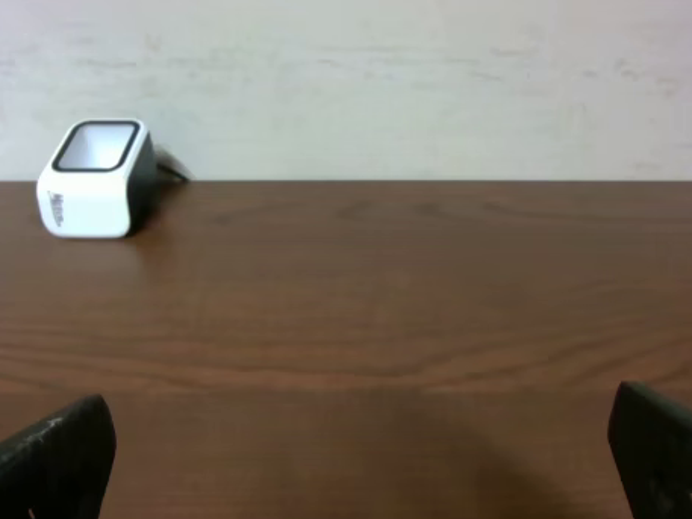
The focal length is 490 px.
For the fingertips to be even with the white barcode scanner, the arm must advance 0.375 m.
Seen from the wrist camera, the white barcode scanner is offset from the fingertips by 0.240 m to the left.
